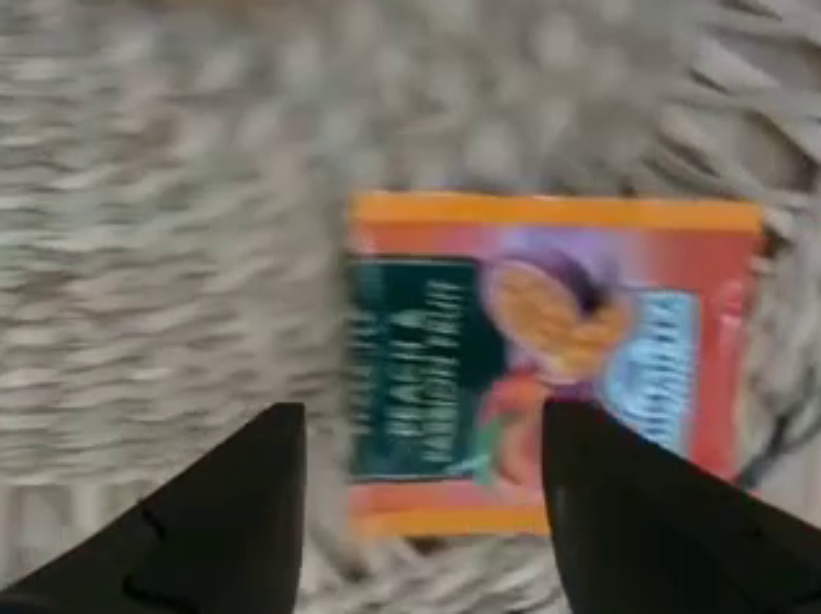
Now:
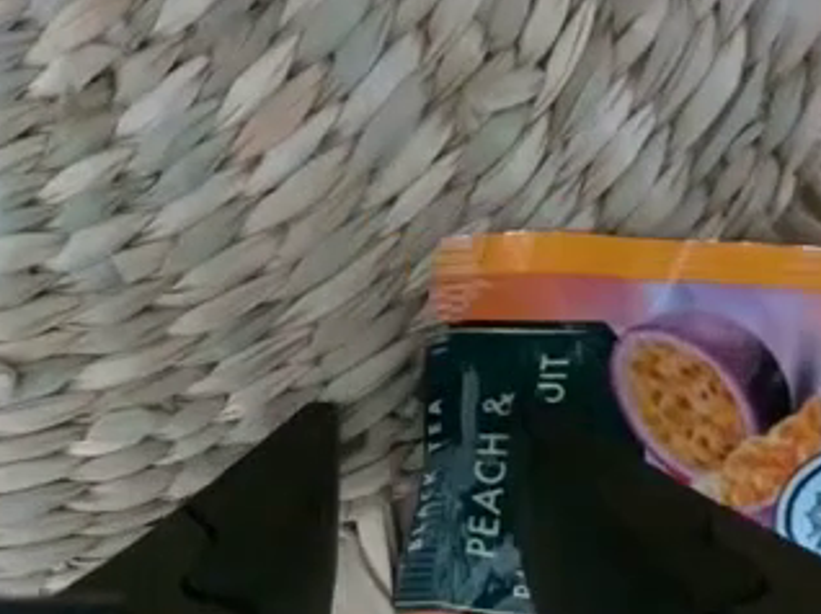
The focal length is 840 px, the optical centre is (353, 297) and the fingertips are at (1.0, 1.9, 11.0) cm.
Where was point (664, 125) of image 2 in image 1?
[522, 143]
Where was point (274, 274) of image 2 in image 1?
[276, 250]
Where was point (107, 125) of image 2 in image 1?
[166, 152]
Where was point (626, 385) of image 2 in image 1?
[494, 298]
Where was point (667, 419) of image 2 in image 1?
[523, 319]
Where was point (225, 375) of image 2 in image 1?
[243, 321]
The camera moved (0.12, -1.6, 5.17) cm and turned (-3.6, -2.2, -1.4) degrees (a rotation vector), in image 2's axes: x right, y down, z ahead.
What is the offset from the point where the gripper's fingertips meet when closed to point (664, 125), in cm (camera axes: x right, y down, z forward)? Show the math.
In image 1: (522, 143)
Lens distortion: small
With the camera's turn undone = (522, 143) rotated by (3.6, 2.2, 1.4) degrees = (563, 91)
Shift in x = 563 - 664 = -101 px
Pixels from centre = 563 - 353 = 210 px
Depth = (focal length × move right - pixels from centre × move ahead) / shift = (840 × 0.12 - 210 × 5.17) / (-101) = (100.8 - 1085.7) / (-101) = -984.9 / (-101) = 9.8 cm
Right of the camera = (x - centre x) × depth / focal length = (664 - 353) × 9.8 / 840 = 3.6 cm
Down from the camera = (y - centre y) × depth / focal length = (125 - 297) × 9.8 / 840 = -2.0 cm
Offset = (right, down, depth) - fingertips = (3.6, -2.0, 9.8) - (1.0, 1.9, 11.0) = (2.6, -3.9, -1.2) cm
If I closed now, would that point be between the fingertips? no
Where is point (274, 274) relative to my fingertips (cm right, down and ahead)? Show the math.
In image 1: (276, 250)
Lens distortion: small
With the camera's turn undone = (276, 250) rotated by (3.6, 2.2, 1.4) degrees = (310, 196)
Shift in y = 196 - 274 = -78 px
Pixels from centre = 196 - 297 = -101 px
Depth = (focal length × move down - pixels from centre × move ahead) / shift = (840 × (-1.6) - (-101) × 5.17) / (-78) = (-1344 - (-522.17)) / (-78) = -821.83 / (-78) = 10.5 cm
Right of the camera = (x - centre x) × depth / focal length = (274 - 353) × 10.5 / 840 = -1.0 cm
Down from the camera = (y - centre y) × depth / focal length = (274 - 297) × 10.5 / 840 = -0.3 cm
Offset = (right, down, depth) - fingertips = (-1.0, -0.3, 10.5) - (1.0, 1.9, 11.0) = (-2.0, -2.2, -0.5) cm
If I closed now, would that point be between the fingertips? no
